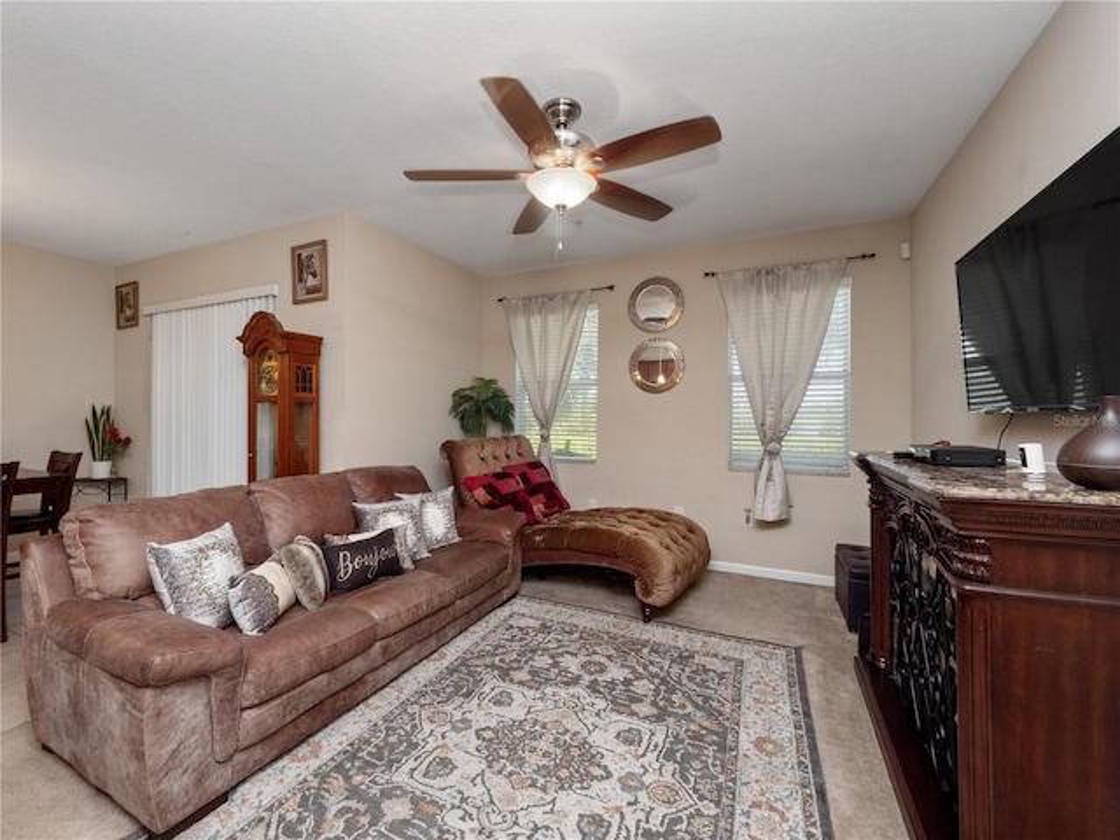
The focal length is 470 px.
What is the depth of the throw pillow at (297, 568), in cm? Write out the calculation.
Endpoints: (283, 545), (321, 606)
Actual span ≈ 32.0 cm
Span in pixels = √((321 - 283)² + (606 - 545)²) = 72 px
Depth = focal length · actual span / span in pixels = 470 · 32.0 / 72 = 208.9 cm
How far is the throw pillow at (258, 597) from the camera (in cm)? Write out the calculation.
Endpoints: (231, 615), (291, 581)
Actual span ≈ 27.2 cm
Span in pixels = √((291 - 231)² + (615 - 581)²) = 69 px
Depth = focal length · actual span / span in pixels = 470 · 27.2 / 69 = 185.3 cm
